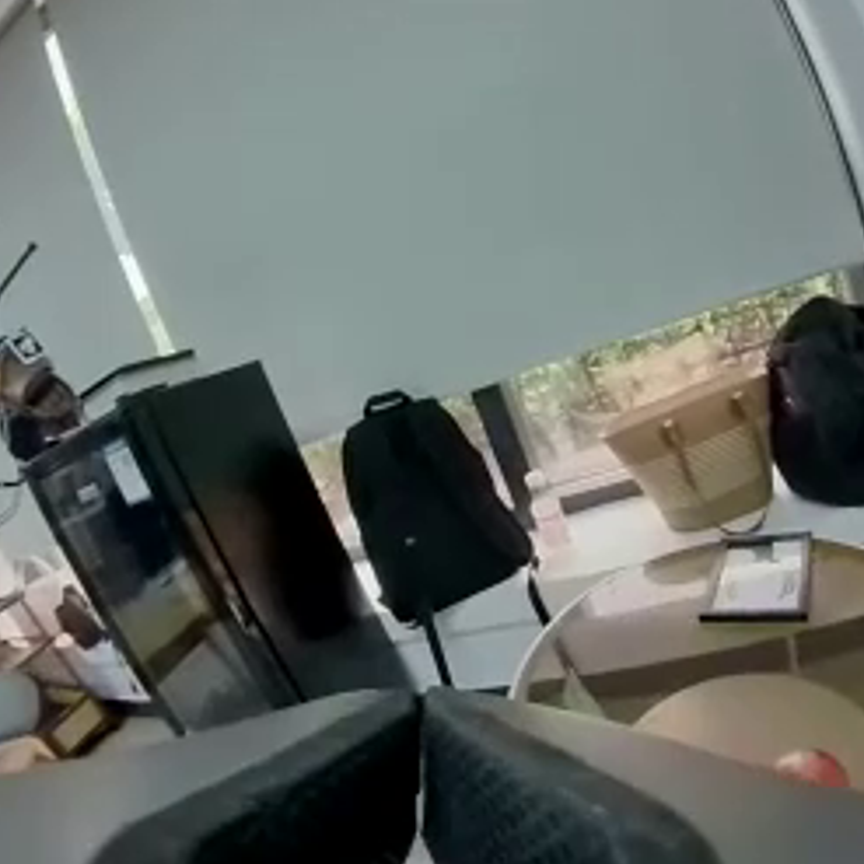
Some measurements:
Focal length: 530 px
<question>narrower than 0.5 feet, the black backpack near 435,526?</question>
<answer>no</answer>
